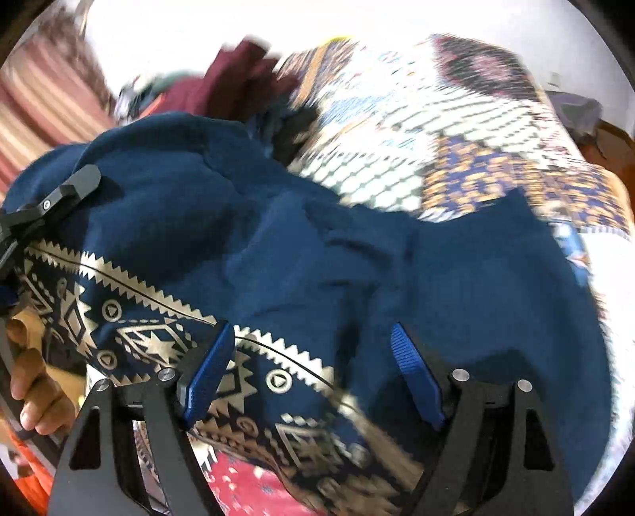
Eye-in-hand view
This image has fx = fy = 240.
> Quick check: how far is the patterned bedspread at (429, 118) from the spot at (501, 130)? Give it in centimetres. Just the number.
14
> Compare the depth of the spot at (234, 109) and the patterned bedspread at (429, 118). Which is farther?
patterned bedspread at (429, 118)
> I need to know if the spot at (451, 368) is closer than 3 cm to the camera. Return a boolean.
False
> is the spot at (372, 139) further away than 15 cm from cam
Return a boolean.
True
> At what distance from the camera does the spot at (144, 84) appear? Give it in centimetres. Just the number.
100
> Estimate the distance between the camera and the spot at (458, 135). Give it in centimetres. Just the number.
25
